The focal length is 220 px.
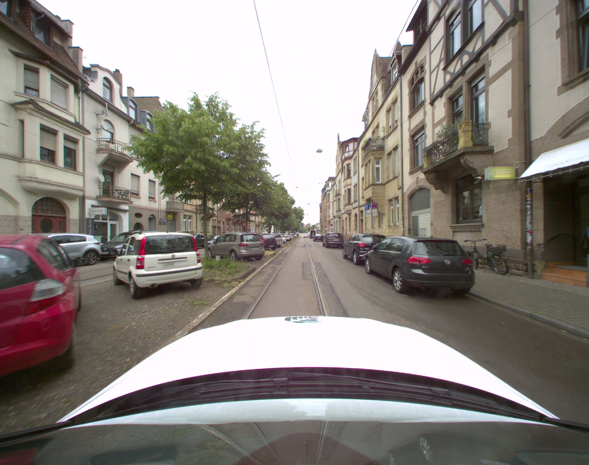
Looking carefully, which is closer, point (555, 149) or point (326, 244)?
point (555, 149)

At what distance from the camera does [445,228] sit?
33.1ft

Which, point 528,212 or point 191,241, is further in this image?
point 528,212

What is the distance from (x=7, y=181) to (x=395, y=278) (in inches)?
733

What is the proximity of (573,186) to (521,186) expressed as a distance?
1.70m

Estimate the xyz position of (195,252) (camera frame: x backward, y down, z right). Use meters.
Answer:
(-5.94, 0.51, -2.61)

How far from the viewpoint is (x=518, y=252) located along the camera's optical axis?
21.6ft

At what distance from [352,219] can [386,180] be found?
12.7m

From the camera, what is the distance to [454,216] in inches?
378

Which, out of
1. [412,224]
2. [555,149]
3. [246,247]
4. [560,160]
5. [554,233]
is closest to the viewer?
[560,160]

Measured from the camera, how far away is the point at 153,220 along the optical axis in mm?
23238

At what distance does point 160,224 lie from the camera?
21066 mm

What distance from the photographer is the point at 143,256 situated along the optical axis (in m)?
5.15

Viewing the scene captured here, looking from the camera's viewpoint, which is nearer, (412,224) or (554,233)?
(554,233)

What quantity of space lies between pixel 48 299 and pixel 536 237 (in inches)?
406

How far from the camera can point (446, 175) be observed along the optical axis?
32.2 ft

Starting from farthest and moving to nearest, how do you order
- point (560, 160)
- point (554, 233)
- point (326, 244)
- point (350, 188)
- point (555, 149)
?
point (350, 188) > point (326, 244) > point (554, 233) > point (555, 149) > point (560, 160)

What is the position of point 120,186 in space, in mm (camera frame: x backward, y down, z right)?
(-18727, -3721, -14315)

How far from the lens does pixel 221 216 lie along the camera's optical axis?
41.8 metres

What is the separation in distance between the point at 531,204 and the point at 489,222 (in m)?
1.30

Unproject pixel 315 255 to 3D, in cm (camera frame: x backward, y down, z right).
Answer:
(-1489, 149, 144)

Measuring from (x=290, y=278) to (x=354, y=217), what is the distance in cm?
2394

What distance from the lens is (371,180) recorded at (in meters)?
18.4
